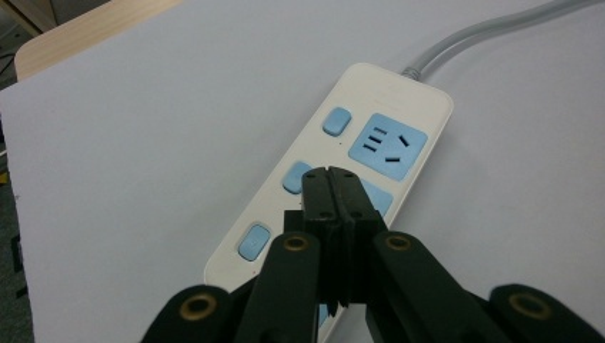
quick q: the spot at (187,152) under 39 centimetres from the cam?
=> yes
How far from the camera would you say the spot at (186,262) is? Spell it out.
=> nineteen centimetres
What is the depth value of the spot at (253,242)? Spell it out.
=> sixteen centimetres
Is it the case that the spot at (491,245) is closer to the camera than the spot at (221,73)?
=> yes
Say whether the spot at (417,250) sits closer to the lens than the spot at (578,107) does.
=> yes
What's the distance between the spot at (253,242) and the spot at (578,107)? Spell it out.
=> twenty-two centimetres
Measure the spot at (187,152) to the spot at (491,245), straight line. Spell it out.
=> twenty-one centimetres
